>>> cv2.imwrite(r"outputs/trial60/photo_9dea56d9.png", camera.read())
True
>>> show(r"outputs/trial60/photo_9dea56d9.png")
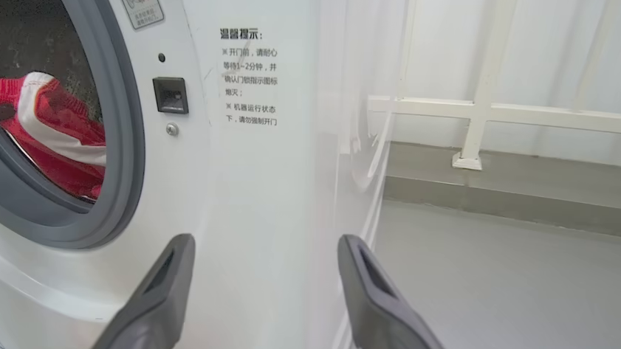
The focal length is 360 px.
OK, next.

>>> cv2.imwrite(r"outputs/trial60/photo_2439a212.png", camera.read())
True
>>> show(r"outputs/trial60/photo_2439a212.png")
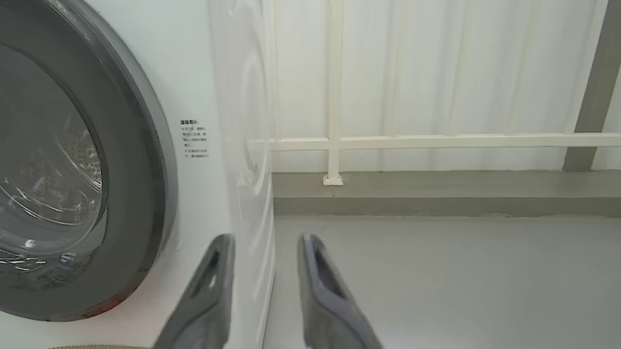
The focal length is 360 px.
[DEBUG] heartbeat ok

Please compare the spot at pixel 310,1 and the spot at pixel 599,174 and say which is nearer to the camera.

spot at pixel 310,1

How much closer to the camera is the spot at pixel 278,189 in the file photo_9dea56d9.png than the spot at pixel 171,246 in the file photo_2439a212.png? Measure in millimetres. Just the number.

269

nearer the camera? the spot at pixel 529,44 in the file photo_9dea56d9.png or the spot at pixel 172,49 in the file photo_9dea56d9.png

spot at pixel 172,49 in the file photo_9dea56d9.png

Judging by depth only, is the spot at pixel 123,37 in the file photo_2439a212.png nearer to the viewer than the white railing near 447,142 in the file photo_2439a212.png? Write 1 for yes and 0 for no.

1

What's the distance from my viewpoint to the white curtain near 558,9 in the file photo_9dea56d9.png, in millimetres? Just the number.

904

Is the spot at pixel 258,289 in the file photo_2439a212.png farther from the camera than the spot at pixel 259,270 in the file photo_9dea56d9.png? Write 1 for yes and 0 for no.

1

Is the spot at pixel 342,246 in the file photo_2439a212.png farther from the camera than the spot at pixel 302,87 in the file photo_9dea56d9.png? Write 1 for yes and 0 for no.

1

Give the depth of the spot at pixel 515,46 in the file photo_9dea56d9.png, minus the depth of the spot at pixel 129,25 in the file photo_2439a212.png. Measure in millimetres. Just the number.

587

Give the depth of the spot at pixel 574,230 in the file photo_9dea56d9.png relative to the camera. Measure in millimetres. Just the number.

939

